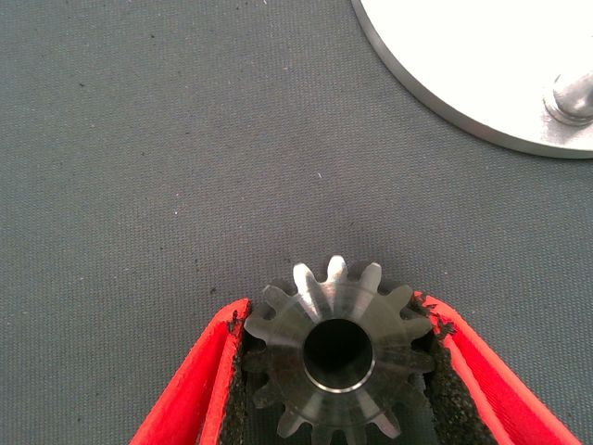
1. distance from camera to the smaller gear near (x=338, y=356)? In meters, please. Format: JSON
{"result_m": 0.079}
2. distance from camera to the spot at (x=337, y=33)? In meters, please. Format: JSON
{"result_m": 0.110}
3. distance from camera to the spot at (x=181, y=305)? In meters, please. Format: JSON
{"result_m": 0.101}
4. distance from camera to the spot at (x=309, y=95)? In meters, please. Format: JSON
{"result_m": 0.109}
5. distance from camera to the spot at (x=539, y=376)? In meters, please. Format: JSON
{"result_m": 0.098}
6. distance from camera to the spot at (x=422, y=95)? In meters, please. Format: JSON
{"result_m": 0.102}
